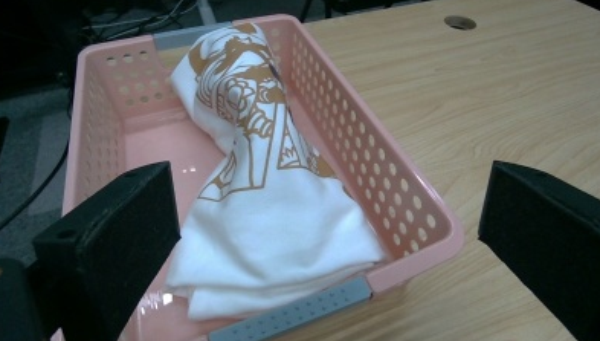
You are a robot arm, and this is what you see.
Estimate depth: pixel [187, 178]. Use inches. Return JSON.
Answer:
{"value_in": 12.3}
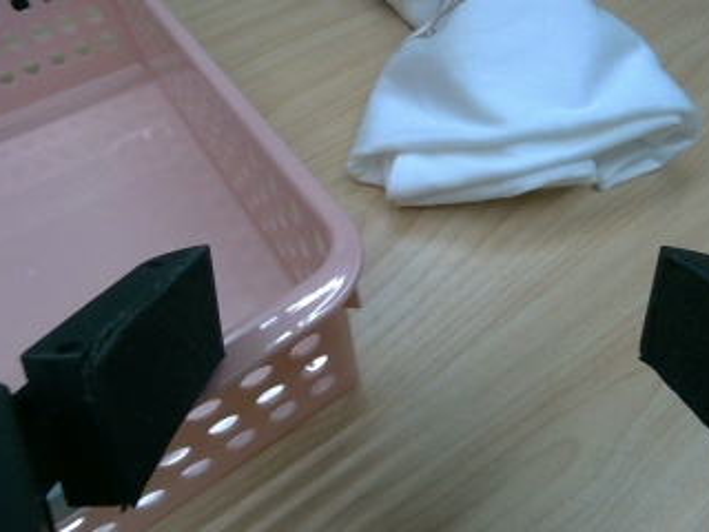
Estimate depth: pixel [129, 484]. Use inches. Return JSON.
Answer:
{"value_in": 2.7}
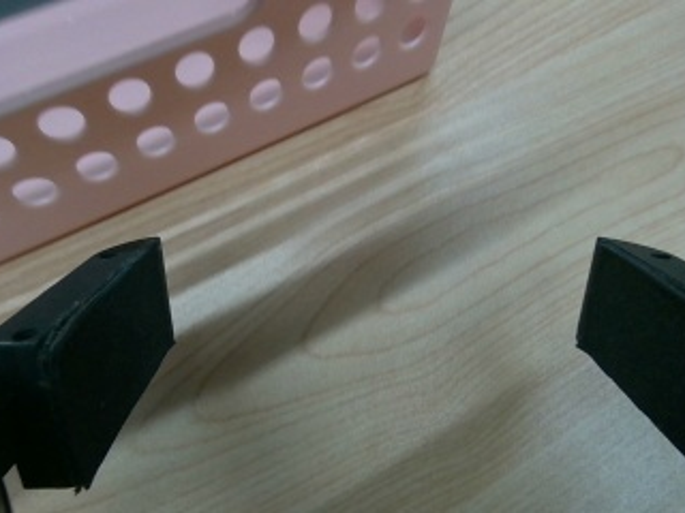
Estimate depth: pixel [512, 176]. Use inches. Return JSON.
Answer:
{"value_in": 5.3}
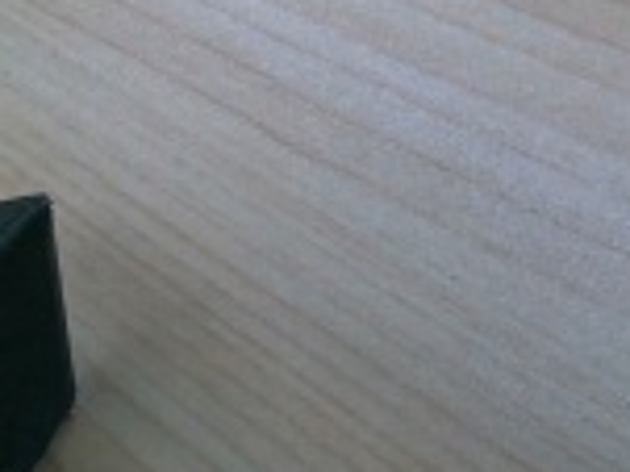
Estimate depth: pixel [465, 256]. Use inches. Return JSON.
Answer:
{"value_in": 4.1}
